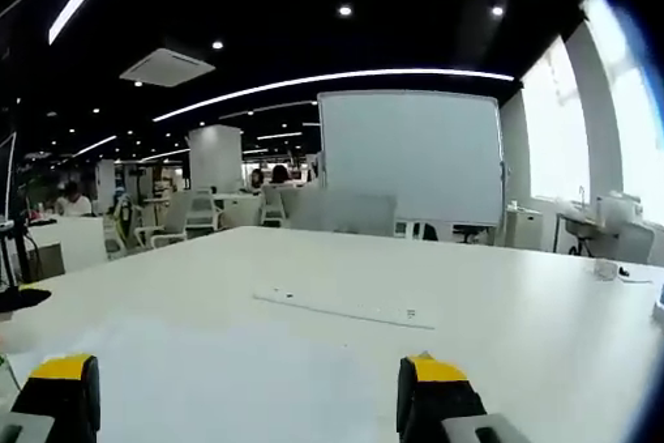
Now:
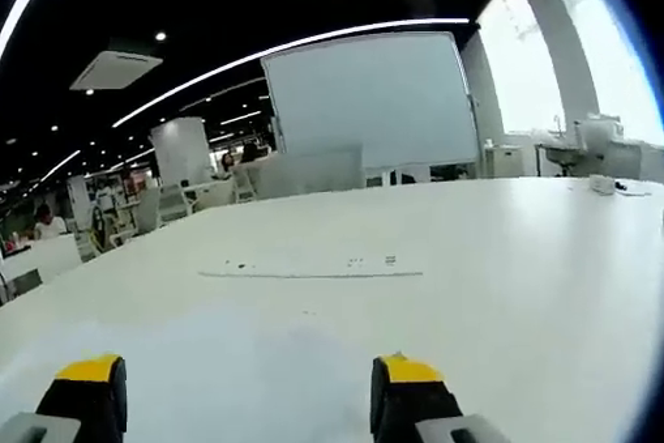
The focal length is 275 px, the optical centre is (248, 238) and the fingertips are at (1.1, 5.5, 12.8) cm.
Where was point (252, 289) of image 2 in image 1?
[290, 317]
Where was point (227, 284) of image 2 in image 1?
[266, 307]
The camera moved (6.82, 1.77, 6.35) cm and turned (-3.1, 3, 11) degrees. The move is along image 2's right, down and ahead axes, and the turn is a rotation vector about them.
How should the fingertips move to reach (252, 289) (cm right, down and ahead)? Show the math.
Match in image 1: (290, 317)
Lens distortion: too large to triangulate
Depth ≈ 31.2 cm
Right of the camera = (x - centre x) * depth / focal length = (252 - 248) * 31.2 / 275 = 0.5 cm
Down from the camera = (y - centre y) * depth / focal length = (289 - 238) * 31.2 / 275 = 5.8 cm
Offset = (right, down, depth) - fingertips = (0.5, 5.8, 31.2) - (1.1, 5.5, 12.8) = (-0.6, 0.3, 18.4) cm
Between the fingers? no
